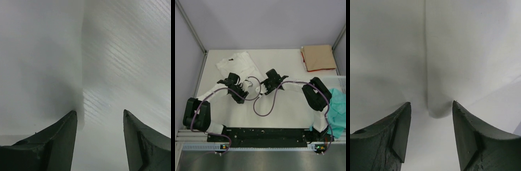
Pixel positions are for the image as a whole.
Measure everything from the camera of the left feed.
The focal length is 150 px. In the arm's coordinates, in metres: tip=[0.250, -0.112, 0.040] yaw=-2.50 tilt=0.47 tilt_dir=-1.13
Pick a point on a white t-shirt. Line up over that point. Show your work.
White t-shirt: at (29, 67)
Spot straight below the gripper: (97, 102)
Error right in the image ≈ -0.065 m
Error up in the image ≈ 0.043 m
Image right, in the arm's axes = (cos(yaw), sin(yaw)) = (cos(-2.50), sin(-2.50)) = (-0.801, -0.598)
Image up, in the arm's axes = (-sin(yaw), cos(yaw)) = (0.598, -0.801)
Move = error right × image right + error up × image up = -0.065 × (-0.801, -0.598) + 0.043 × (0.598, -0.801) = (0.078, 0.004) m
New position = tip + move = (0.250, -0.112) + (0.078, 0.004) = (0.328, -0.108) m
Distance to move = √(0.078² + 0.004²) = 0.078 m
Lined up before the move (within 0.02 m)? 0.078 ≥ 0.02, so no
